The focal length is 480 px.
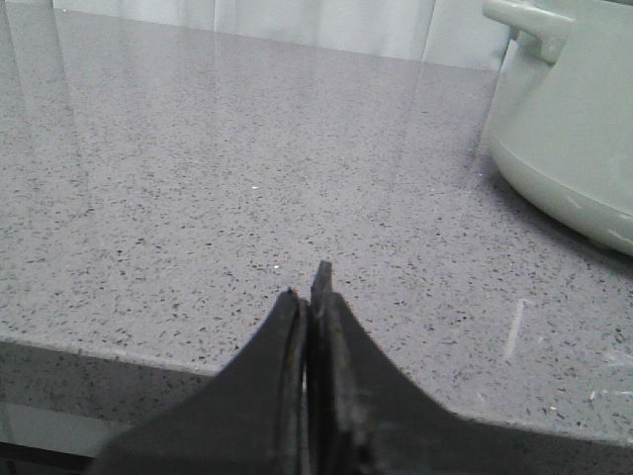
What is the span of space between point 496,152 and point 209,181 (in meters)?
0.194

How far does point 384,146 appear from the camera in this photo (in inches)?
16.04

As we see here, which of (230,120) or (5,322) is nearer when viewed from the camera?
(5,322)

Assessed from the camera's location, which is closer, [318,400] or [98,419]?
[318,400]

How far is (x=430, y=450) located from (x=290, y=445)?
25 millimetres

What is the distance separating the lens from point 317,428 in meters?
0.096

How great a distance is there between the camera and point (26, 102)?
40.0 cm

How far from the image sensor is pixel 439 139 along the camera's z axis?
44.1 cm

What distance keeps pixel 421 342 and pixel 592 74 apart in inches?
6.71

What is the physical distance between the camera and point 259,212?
11.33 inches

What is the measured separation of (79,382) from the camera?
0.614 ft

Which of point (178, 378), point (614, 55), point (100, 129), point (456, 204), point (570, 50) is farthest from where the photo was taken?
point (100, 129)

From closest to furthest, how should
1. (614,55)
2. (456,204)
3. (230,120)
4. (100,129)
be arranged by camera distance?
1. (614,55)
2. (456,204)
3. (100,129)
4. (230,120)

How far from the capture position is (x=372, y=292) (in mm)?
233

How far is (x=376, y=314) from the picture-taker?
220 millimetres

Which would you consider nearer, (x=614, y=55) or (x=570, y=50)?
(x=614, y=55)

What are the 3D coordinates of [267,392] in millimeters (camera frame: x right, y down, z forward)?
(-7, 26, 72)

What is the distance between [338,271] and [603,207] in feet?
0.481

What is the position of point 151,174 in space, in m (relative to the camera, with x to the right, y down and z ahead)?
(-0.107, -0.026, 0.315)

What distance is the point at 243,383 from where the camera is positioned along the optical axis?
0.246 ft

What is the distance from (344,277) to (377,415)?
0.174 metres

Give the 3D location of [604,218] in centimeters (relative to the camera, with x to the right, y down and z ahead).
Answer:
(15.4, 0.1, 26.3)

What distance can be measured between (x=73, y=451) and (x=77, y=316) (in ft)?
0.186
